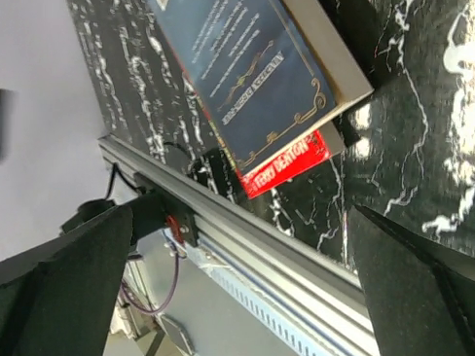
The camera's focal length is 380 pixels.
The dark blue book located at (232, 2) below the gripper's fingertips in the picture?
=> No
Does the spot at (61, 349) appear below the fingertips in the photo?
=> Yes
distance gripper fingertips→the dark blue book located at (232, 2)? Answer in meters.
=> About 0.164 m
